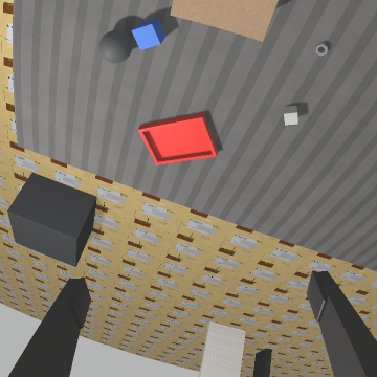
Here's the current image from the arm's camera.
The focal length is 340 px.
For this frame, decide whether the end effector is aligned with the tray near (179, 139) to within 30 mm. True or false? False.
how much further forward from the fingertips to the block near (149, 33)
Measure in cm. 28 cm.
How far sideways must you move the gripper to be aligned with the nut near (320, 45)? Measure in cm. Right 14 cm.
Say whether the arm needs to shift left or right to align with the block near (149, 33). Left.
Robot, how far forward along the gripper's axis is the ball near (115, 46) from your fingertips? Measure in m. 0.28 m.
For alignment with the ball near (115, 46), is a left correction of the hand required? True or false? True.
